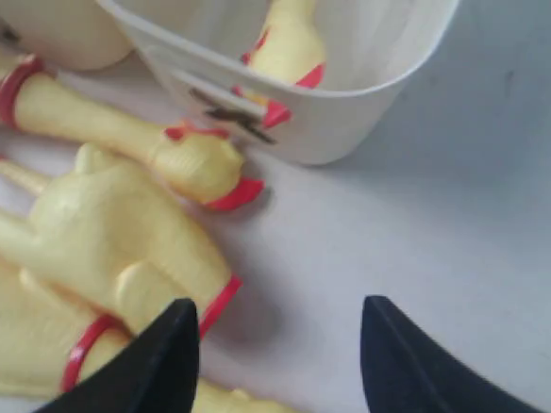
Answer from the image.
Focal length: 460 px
Query: Would 'it's to the right of the whole rubber chicken at [104, 235]' be a correct hint for locating the long-necked rubber chicken at [196, 159] in this photo?
Result: Yes.
Query: If the robot turned its wrist camera as little as possible so that the whole rubber chicken at [104, 235] just slipped out of view, would it turn left or right?
Result: Right.
